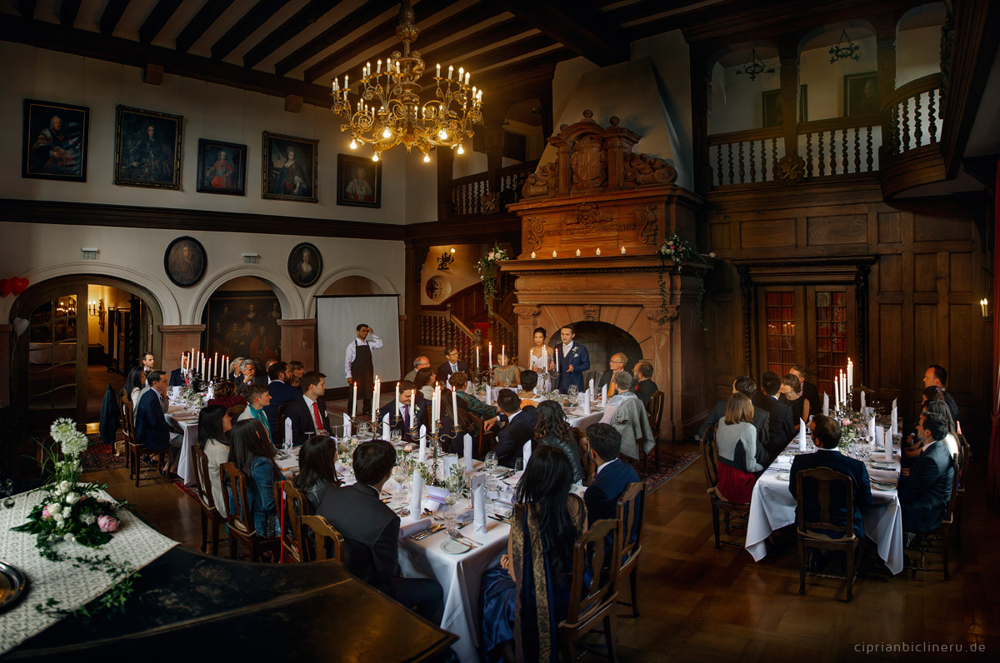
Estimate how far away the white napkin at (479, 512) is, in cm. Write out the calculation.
Endpoints: (478, 485), (480, 534)
Actual span ≈ 29.6 cm
Span in pixels = √((480 − 478)² + (534 − 485)²) = 49 px
Focal length ≈ 620 px
Depth = focal length × actual span / span in pixels = 620 × 29.6 / 49 = 374.5 cm
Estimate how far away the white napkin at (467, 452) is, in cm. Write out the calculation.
Endpoints: (467, 433), (468, 471)
Actual span ≈ 29.3 cm
Span in pixels = √((468 − 467)² + (471 − 433)²) = 38 px
Depth = focal length × actual span / span in pixels = 620 × 29.3 / 38 = 478.1 cm
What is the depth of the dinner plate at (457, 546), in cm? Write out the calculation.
Endpoints: (440, 544), (470, 550)
Actual span ≈ 17.1 cm
Span in pixels = √((470 − 440)² + (550 − 544)²) = 31 px
Depth = focal length × actual span / span in pixels = 620 × 17.1 / 31 = 342.0 cm
